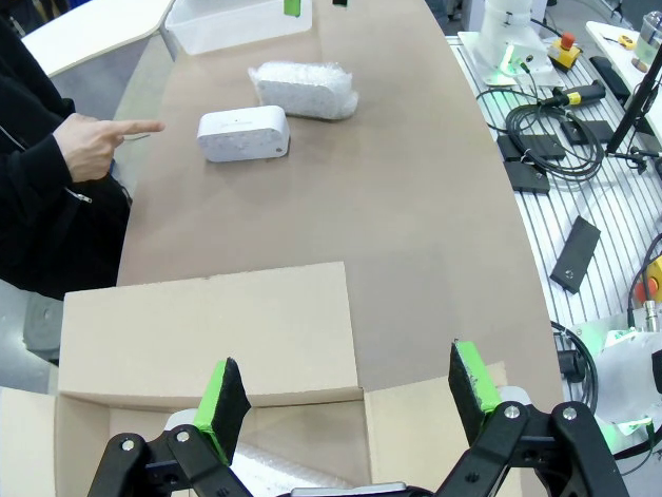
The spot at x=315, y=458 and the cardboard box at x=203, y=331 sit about 18.8cm from each other.
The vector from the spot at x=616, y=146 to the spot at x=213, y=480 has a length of 81.8cm.
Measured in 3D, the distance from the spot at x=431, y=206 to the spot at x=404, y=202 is 3.9cm.
